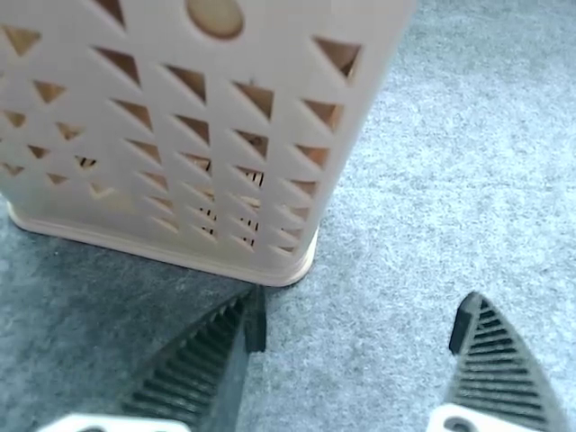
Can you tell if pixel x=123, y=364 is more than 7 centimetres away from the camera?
yes
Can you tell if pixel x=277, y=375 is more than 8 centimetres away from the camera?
yes
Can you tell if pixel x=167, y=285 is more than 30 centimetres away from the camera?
no
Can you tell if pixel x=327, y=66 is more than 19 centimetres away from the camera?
no
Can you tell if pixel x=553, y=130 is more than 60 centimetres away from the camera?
no
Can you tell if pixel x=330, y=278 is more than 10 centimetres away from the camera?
yes
